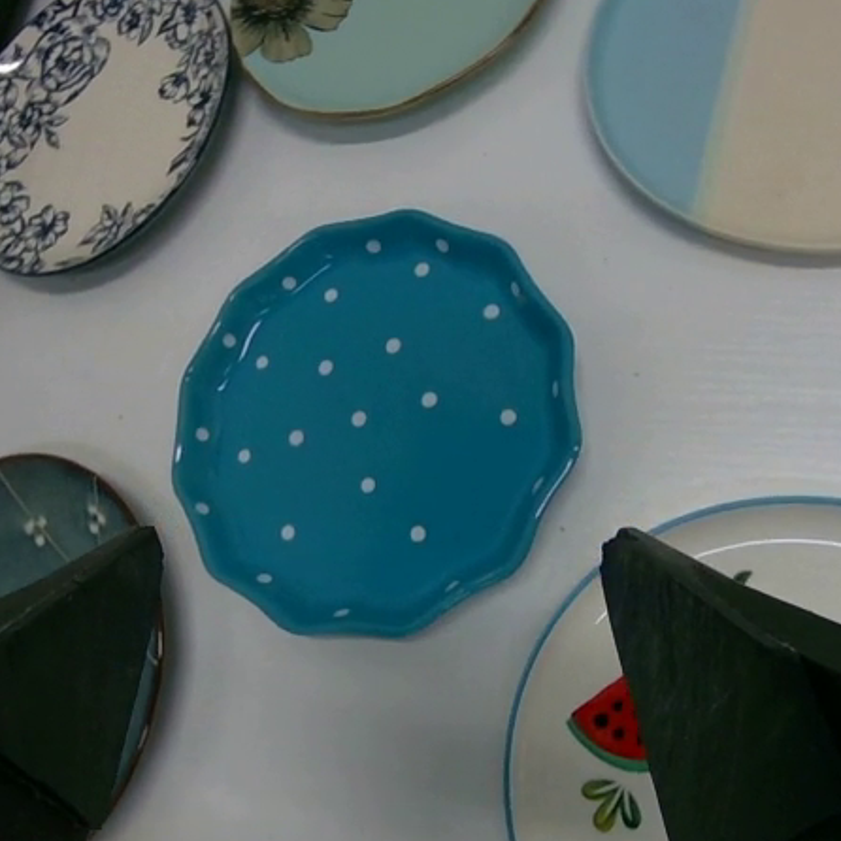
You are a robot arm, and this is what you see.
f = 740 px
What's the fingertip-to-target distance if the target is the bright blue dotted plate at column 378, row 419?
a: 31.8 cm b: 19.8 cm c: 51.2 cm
b
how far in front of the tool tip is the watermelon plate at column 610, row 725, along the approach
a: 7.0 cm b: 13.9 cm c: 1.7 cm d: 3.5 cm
c
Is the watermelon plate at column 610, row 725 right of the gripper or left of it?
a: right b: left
a
